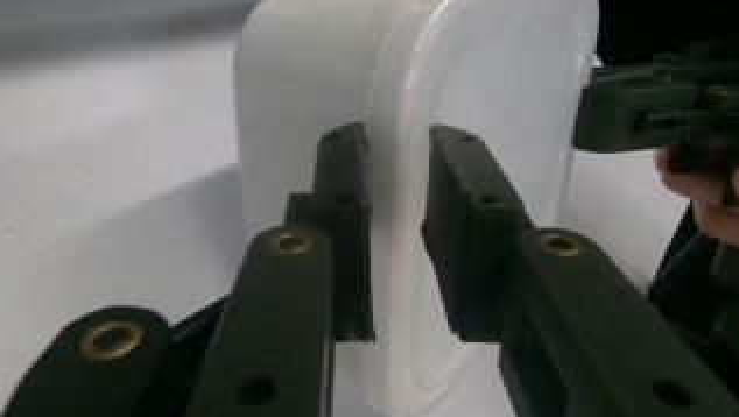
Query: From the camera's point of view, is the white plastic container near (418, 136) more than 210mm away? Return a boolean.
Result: False
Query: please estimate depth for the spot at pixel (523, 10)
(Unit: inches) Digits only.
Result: 6.0
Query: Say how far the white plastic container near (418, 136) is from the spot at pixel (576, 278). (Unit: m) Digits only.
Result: 0.056
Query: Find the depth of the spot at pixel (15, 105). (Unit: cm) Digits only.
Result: 15.6
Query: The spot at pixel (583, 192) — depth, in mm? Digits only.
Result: 375
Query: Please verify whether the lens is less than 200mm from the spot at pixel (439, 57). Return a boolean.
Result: True
